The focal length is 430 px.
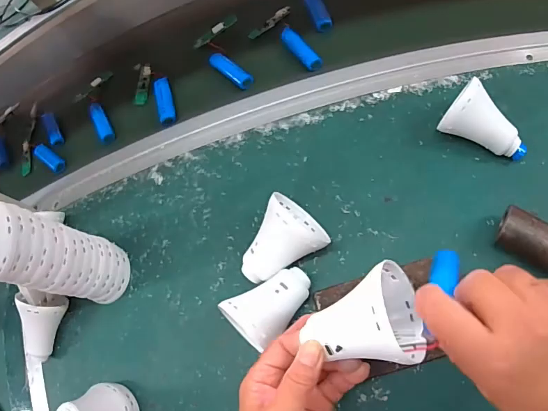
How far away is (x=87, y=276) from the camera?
0.387 meters

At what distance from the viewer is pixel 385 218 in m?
0.399

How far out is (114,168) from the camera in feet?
1.645

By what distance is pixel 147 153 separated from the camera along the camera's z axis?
1.628 feet

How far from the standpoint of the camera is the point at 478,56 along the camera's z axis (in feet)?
1.436

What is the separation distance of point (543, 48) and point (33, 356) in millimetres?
716

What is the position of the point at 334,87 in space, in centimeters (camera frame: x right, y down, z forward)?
(6.6, -13.4, 46.5)

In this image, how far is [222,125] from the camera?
482 millimetres

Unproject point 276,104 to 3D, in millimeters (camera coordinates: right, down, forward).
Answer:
(2, -115, 477)

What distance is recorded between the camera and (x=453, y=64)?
44.1cm

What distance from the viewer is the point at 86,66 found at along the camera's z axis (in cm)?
59.4

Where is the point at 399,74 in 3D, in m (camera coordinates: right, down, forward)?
(0.137, -0.152, 0.453)

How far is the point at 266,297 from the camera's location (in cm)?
35.3
